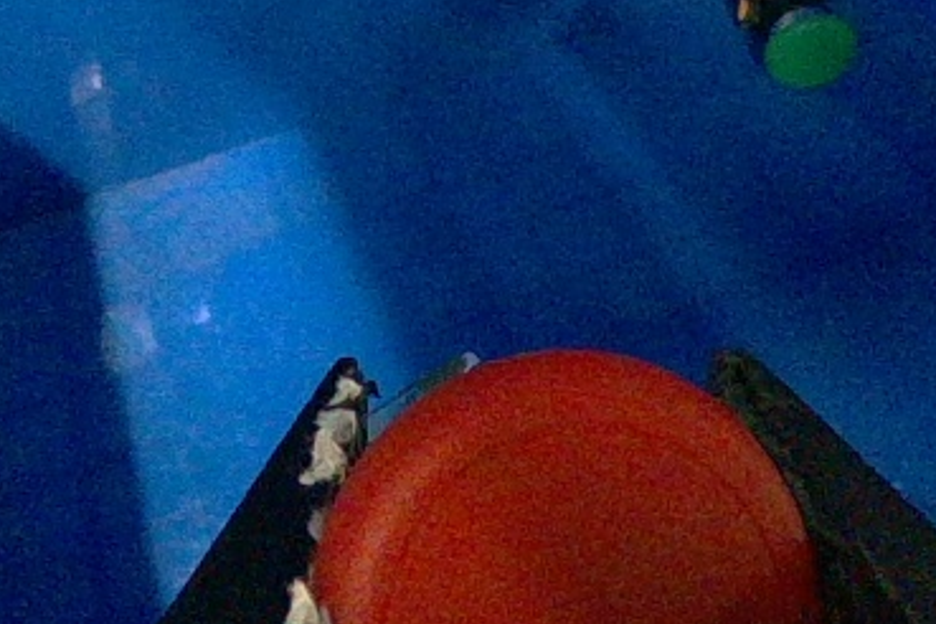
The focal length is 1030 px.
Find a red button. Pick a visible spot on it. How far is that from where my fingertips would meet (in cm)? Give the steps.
Where the fingertips would meet: pixel (539, 400), depth ≈ 10.0 cm
Red button: pixel (569, 559), depth ≈ 7.1 cm
Forward = object depth - fingertip depth = 7.1 - 10.0 = -2.9 cm
Right of the fingertips ≈ 0.0 cm
Down from the fingertips ≈ 0.4 cm
Total distance = √(forward² + right² + down²) = √((-2.9)² + 0.0² + 0.4²) = 2.9 cm
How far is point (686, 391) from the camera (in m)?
0.078
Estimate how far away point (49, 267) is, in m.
0.395
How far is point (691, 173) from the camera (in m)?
0.411
